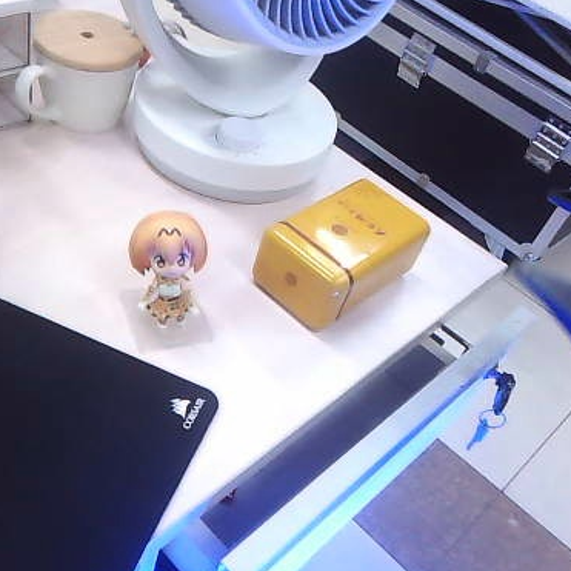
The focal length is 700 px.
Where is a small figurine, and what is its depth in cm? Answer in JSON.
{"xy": [170, 248], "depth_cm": 48.0}
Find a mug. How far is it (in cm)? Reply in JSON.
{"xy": [83, 102], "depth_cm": 66.9}
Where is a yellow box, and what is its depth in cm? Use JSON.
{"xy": [330, 256], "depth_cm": 55.0}
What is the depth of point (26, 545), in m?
0.411
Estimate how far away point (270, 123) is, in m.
0.681
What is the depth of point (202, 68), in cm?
64.2
